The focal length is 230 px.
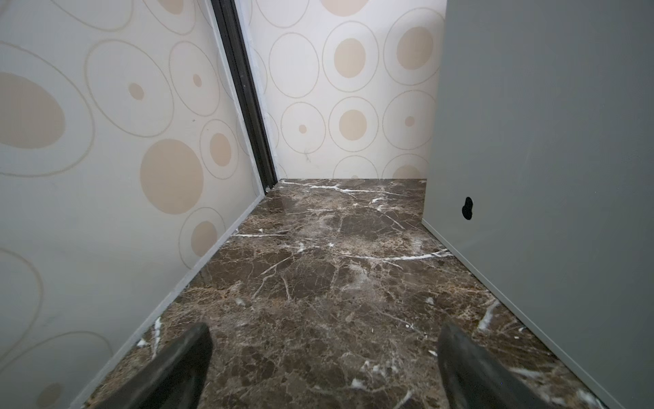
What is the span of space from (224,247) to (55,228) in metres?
0.174

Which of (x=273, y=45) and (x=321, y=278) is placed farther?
(x=273, y=45)

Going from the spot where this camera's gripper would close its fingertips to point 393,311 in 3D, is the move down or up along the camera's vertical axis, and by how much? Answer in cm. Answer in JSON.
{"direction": "down", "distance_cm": 4.9}

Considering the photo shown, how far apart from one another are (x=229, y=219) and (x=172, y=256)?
0.134 meters

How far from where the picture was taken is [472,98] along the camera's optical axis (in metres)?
0.206

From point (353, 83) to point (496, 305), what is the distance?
1.289 feet

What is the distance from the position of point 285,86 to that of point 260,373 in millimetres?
456

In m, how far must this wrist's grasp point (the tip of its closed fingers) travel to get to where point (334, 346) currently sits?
0.135

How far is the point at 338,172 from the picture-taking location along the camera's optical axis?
532 mm

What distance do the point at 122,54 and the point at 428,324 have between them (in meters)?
0.443

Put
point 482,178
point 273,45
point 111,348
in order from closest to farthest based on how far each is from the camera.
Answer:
point 482,178 < point 111,348 < point 273,45

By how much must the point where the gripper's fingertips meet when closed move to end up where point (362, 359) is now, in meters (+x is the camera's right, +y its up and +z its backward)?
(0.034, -0.074, -0.103)

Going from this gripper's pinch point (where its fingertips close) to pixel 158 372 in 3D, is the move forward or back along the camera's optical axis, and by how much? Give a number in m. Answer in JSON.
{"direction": "back", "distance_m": 0.027}

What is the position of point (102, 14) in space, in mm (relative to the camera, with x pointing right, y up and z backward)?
(-249, 200, -257)

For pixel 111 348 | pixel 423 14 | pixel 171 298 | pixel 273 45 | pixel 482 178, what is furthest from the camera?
pixel 273 45

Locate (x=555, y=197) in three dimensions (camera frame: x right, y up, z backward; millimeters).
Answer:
(160, 5, -157)

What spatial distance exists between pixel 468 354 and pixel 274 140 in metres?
0.524

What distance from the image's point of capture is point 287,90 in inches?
18.71

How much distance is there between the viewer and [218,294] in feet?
0.907

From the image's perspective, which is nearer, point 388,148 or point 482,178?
point 482,178

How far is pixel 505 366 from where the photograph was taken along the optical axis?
179 mm

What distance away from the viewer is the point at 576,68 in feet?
0.434

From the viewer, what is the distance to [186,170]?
1.200 feet

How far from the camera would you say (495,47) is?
0.578 feet

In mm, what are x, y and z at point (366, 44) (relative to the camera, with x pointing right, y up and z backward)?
(74, 264, -403)

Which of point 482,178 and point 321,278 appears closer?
point 482,178

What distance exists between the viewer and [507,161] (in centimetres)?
18.6
